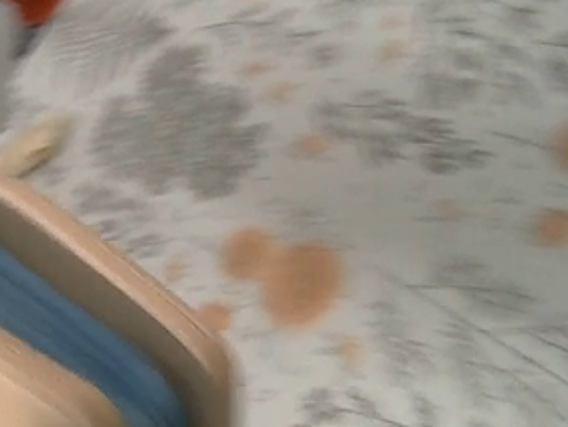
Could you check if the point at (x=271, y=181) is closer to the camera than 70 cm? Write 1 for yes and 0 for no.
1
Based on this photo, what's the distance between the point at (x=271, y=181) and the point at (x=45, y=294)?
33.8 cm
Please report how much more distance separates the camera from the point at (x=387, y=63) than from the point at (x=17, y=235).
31.7 cm
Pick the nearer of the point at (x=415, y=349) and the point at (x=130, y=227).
The point at (x=415, y=349)
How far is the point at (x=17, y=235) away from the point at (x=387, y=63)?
33.9 cm
